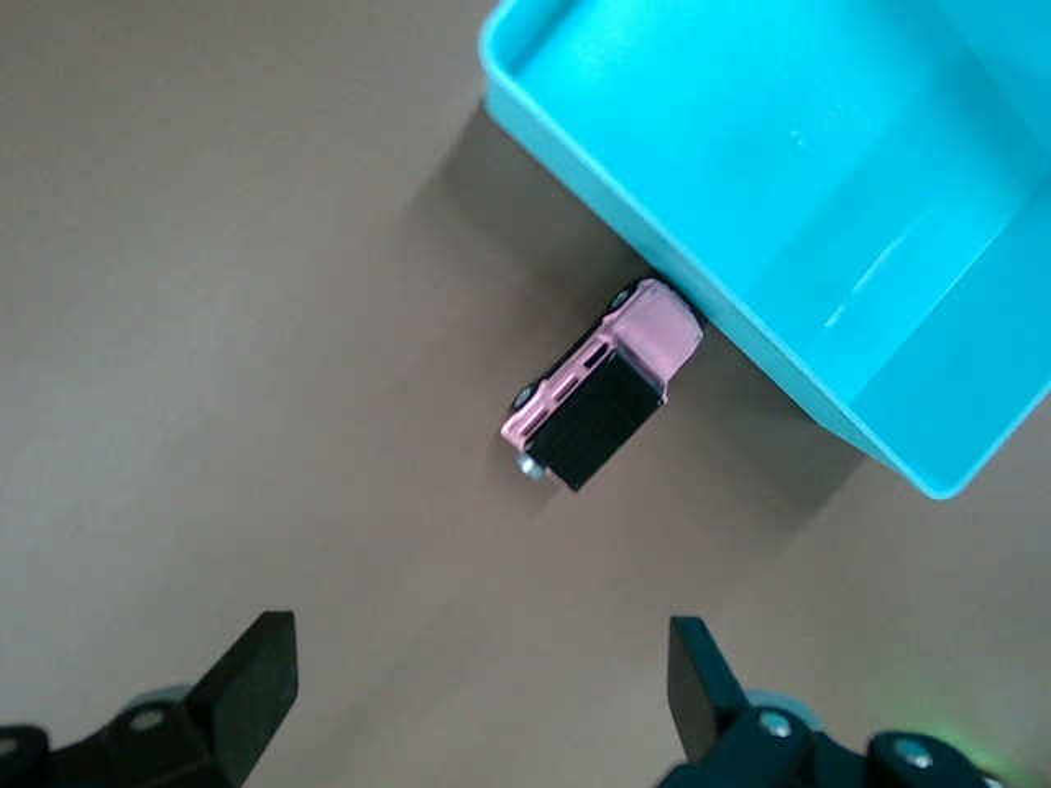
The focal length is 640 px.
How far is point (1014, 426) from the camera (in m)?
0.324
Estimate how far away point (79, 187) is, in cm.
31.6
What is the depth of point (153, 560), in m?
0.365
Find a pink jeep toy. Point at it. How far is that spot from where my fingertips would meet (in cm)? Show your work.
Where the fingertips would meet: pixel (487, 627), depth ~ 16.4 cm
Pink jeep toy: pixel (567, 422), depth ~ 34.1 cm
Forward = object depth - fingertip depth = 34.1 - 16.4 = 17.7 cm
Right of the fingertips ~ 3.1 cm
Down from the fingertips ~ -4.6 cm
Distance = sqrt(forward**2 + right**2 + down**2) = sqrt(17.7**2 + 3.1**2 + (-4.6)**2) = 18.5 cm
